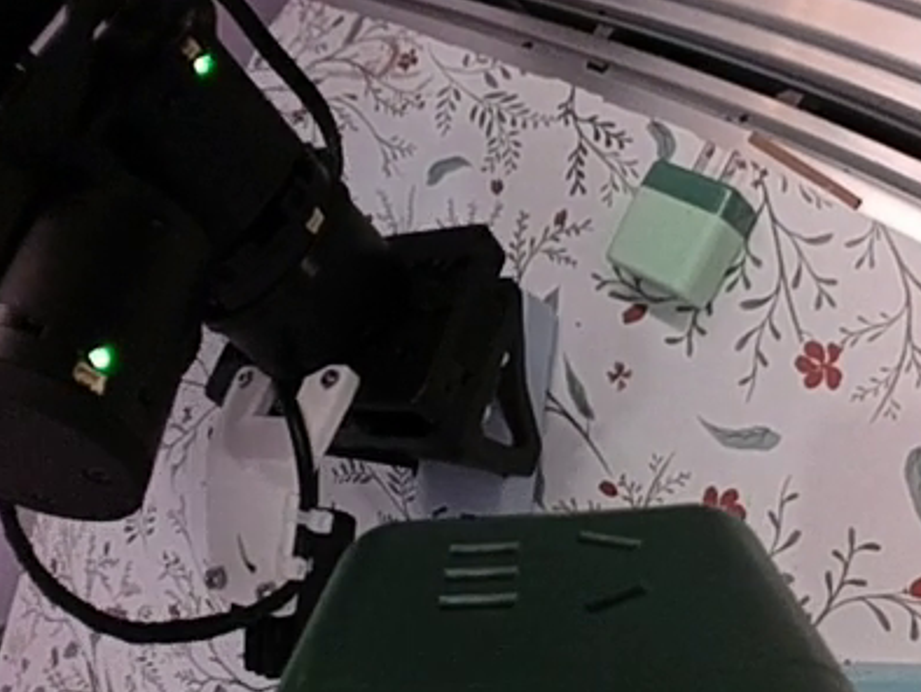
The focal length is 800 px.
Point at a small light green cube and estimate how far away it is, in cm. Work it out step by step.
Location: (683, 230)
Edge pixels: (656, 285), (710, 178)
Apparent size = √((710 − 656)² + (285 − 178)²) = 120 px
Physical size ≈ 4.5 cm
Distance from the camera = focal length × physical size / apparent size = 800 × 4.5 / 120 = 30.0 cm
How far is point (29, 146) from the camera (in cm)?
13.4
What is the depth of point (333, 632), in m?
0.08
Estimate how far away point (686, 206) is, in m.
0.29
